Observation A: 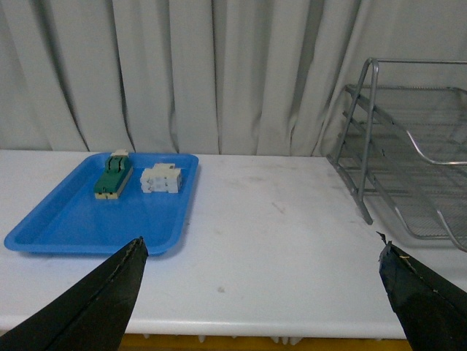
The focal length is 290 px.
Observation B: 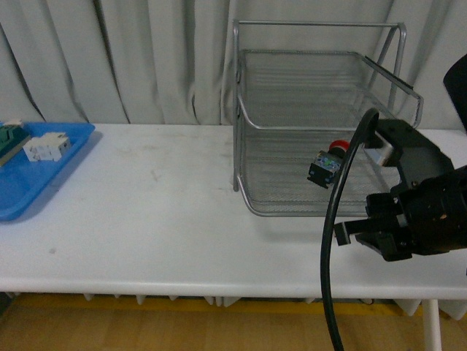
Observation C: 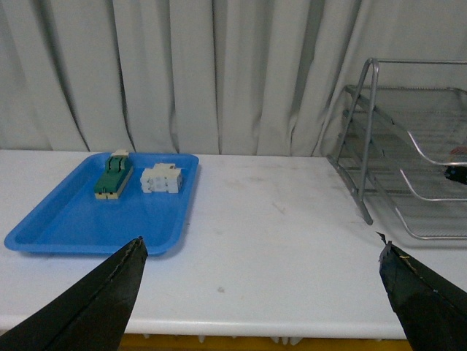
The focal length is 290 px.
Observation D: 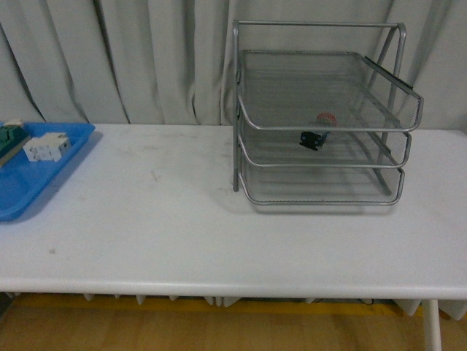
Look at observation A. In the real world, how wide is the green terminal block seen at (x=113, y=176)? 0.054 meters
